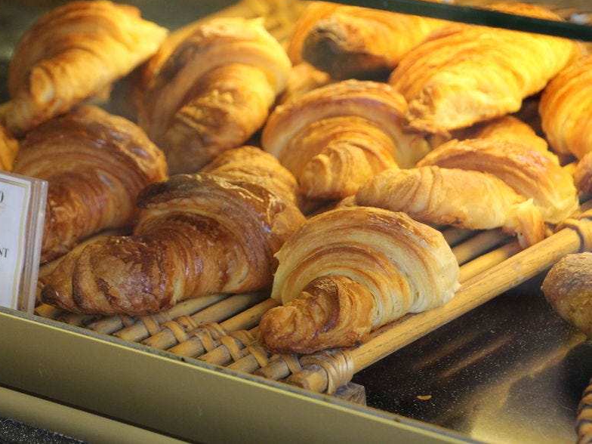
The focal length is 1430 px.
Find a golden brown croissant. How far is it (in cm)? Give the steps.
Pixel: (186, 242)
Opposite edges: (48, 303), (293, 187)
Span in the image = √((293 - 48)² + (303 - 187)²) = 271 px
Physical span ≈ 13.8 cm
Distance from the camera = focal length × physical span / span in the image = 1430 × 13.8 / 271 = 72.8 cm
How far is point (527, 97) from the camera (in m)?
0.811
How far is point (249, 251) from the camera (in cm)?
73.0
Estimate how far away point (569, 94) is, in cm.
77.5
